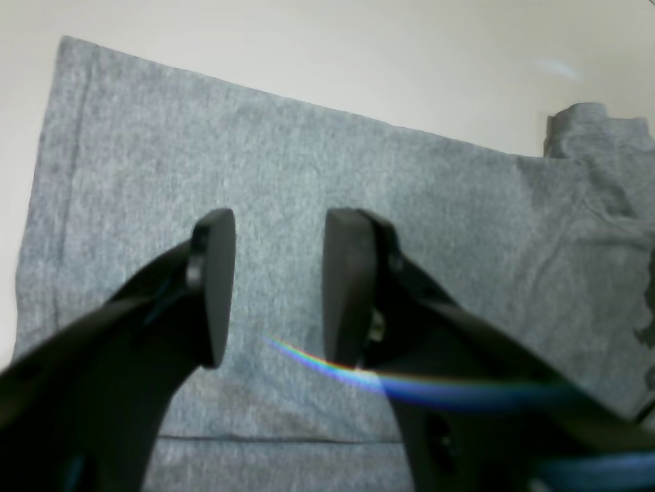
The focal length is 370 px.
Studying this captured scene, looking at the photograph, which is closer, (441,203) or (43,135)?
(43,135)

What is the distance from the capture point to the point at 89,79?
21.9 centimetres

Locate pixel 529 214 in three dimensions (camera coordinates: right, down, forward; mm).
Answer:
(165, -25, 320)

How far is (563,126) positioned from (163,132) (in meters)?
0.35

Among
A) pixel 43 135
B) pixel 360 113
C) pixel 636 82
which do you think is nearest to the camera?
pixel 43 135

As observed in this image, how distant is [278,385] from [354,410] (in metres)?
0.05

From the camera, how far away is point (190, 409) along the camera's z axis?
205 mm

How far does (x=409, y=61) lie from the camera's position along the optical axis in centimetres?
31.1

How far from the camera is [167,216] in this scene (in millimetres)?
223

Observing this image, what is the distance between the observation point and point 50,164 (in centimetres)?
20.3

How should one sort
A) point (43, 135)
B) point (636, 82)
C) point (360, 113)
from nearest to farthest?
point (43, 135), point (360, 113), point (636, 82)

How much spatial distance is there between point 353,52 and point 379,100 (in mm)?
43

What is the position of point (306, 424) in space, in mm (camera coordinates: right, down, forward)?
(-14, 109, 226)

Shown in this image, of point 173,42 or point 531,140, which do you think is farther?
point 531,140

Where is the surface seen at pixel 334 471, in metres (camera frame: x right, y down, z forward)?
(0.004, 0.142, 0.232)

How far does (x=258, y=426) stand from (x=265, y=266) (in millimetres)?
97

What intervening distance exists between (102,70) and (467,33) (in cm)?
29.9

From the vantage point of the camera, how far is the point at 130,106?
0.739 feet

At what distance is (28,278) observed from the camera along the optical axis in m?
0.19

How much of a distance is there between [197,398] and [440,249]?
19.2cm

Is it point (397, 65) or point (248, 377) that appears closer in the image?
point (248, 377)

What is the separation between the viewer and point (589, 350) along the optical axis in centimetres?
30.9

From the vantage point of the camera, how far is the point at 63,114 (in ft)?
0.69
